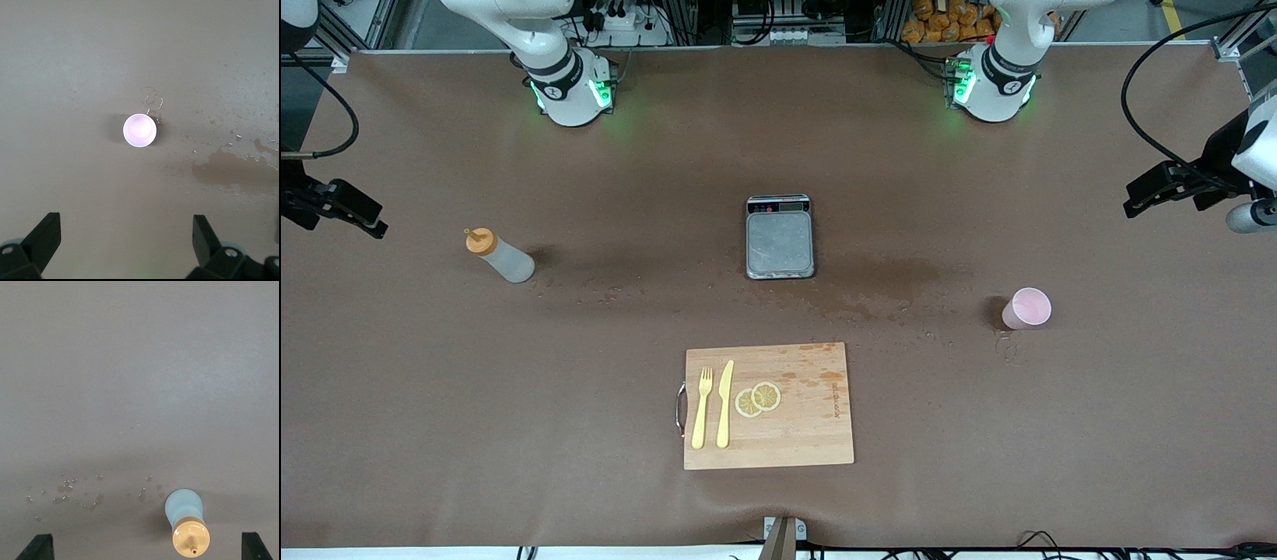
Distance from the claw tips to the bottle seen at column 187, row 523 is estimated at 30 centimetres.
